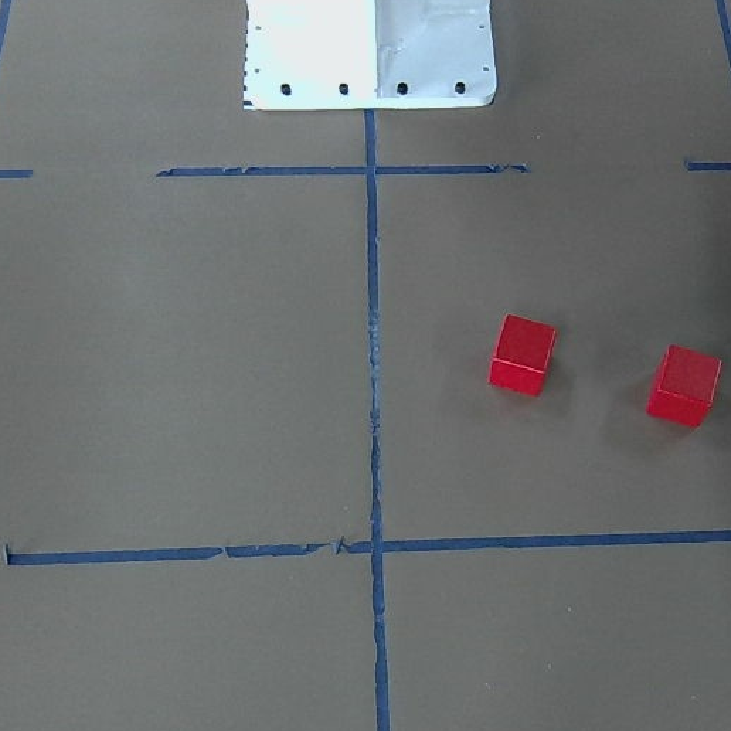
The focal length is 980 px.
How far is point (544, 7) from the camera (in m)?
1.10
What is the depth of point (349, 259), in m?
0.95
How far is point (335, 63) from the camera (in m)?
1.03
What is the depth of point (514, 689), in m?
0.79
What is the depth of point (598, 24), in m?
1.10
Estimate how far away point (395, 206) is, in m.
0.98
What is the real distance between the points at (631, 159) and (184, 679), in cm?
66.8
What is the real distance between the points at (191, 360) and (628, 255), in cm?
43.3
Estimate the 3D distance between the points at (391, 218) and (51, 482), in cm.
40.4
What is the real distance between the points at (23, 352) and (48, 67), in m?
0.34
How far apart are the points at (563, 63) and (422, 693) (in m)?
0.69
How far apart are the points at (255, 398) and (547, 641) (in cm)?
33.6
